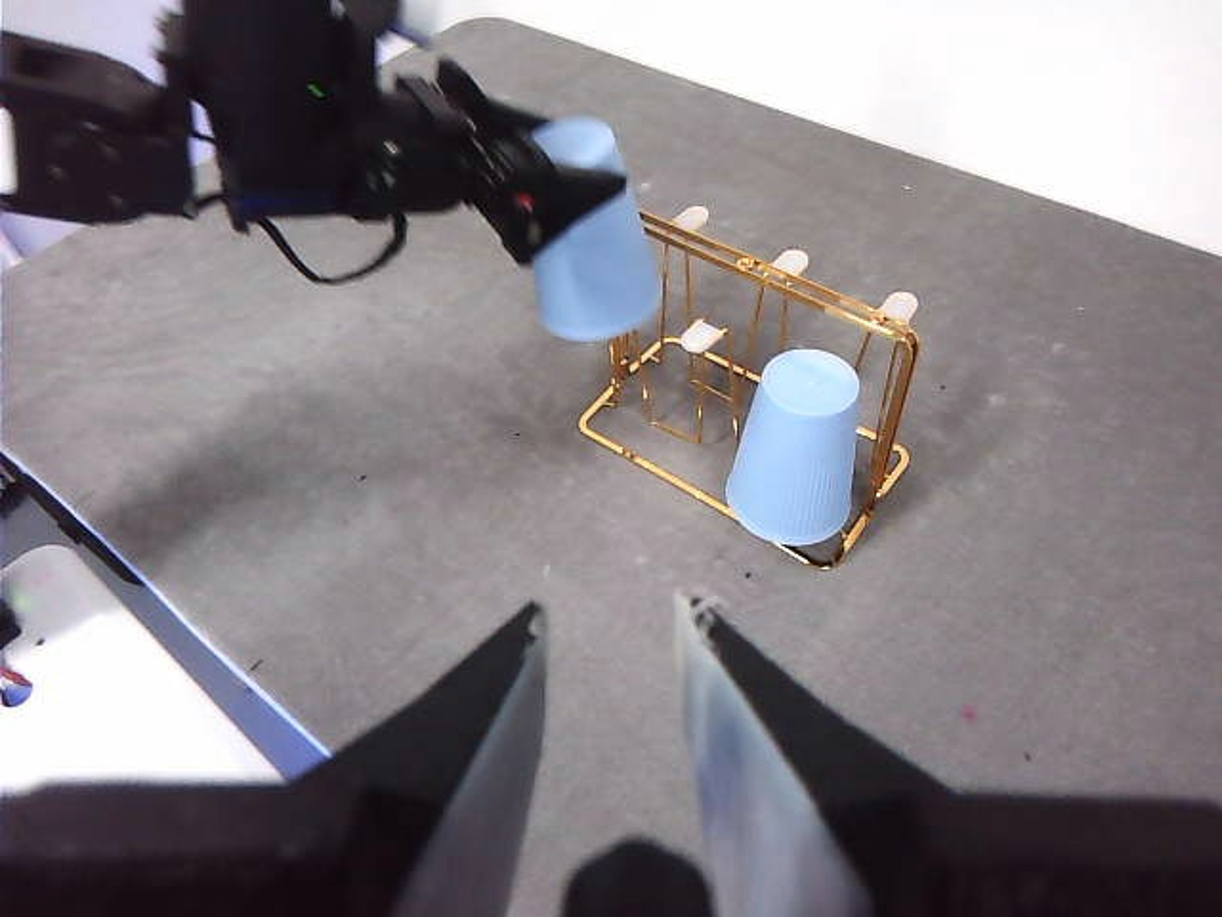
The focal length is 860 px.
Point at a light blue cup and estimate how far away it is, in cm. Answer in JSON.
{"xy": [791, 478], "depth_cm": 50.6}
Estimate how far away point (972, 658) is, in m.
0.535
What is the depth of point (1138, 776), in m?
0.486
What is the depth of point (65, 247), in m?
0.836
